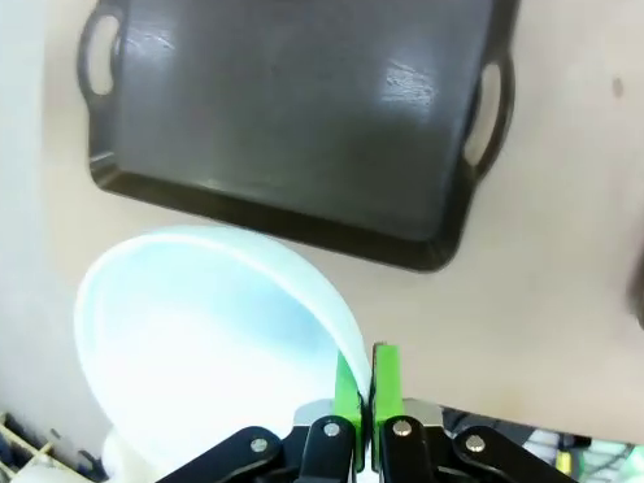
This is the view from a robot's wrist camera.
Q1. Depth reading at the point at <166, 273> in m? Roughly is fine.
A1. 0.17

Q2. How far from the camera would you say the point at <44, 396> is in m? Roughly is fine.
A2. 2.02

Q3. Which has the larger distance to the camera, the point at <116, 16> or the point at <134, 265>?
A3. point at <116, 16>

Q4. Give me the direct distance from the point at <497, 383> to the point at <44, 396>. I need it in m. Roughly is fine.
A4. 2.32

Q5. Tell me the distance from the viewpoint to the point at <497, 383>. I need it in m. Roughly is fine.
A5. 0.44

